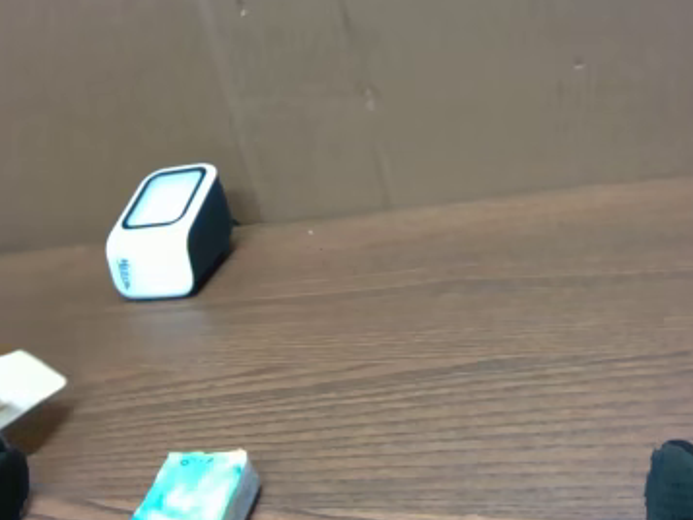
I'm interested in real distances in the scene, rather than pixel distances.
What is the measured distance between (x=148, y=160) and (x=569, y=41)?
1.504 feet

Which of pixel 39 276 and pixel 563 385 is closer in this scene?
pixel 563 385

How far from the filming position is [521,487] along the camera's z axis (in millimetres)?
312

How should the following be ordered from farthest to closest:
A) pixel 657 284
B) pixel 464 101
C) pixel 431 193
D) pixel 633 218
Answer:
pixel 431 193, pixel 464 101, pixel 633 218, pixel 657 284

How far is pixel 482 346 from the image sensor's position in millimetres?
417

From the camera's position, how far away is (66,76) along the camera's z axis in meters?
0.686

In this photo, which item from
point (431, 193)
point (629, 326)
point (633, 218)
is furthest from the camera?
point (431, 193)

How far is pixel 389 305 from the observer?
0.488 m

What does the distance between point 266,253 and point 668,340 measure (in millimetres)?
377

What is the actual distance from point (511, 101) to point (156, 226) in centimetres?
34.7

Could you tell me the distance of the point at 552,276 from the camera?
471 millimetres

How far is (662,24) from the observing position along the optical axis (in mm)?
511

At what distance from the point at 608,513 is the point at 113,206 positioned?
2.112 ft

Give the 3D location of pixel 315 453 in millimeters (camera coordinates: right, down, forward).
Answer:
(-18, 112, 368)

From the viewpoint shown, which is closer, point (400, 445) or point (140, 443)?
point (400, 445)

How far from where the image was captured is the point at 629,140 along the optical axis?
0.564 meters

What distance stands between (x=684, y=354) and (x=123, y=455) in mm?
350

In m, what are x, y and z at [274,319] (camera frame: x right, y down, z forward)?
(-0.058, 0.048, 0.512)

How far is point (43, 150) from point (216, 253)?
29.6cm

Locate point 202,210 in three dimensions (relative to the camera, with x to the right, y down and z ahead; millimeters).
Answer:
(-134, -47, 589)

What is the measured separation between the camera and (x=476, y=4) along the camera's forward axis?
540mm

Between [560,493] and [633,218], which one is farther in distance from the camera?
[633,218]

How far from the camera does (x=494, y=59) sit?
21.98 inches
